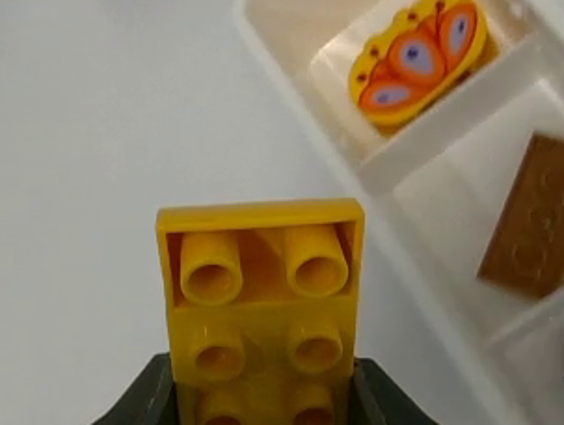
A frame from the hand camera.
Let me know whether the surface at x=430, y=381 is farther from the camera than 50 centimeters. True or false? false
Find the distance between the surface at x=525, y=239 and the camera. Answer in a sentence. As far as I can tell, the surface at x=525, y=239 is 28.7 centimeters from the camera.
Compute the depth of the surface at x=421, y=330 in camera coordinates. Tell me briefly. The depth of the surface at x=421, y=330 is 31.0 centimeters.
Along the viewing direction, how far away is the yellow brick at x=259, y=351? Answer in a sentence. From where the picture was taken, the yellow brick at x=259, y=351 is about 12.0 centimeters away.
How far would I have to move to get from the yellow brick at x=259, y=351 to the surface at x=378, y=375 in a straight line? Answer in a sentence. From the yellow brick at x=259, y=351 to the surface at x=378, y=375 it is 2.2 centimeters.
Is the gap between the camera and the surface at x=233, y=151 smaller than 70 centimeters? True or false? true
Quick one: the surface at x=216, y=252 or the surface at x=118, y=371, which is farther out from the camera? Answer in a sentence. Between the surface at x=118, y=371 and the surface at x=216, y=252, the one lying at greater depth is the surface at x=118, y=371.
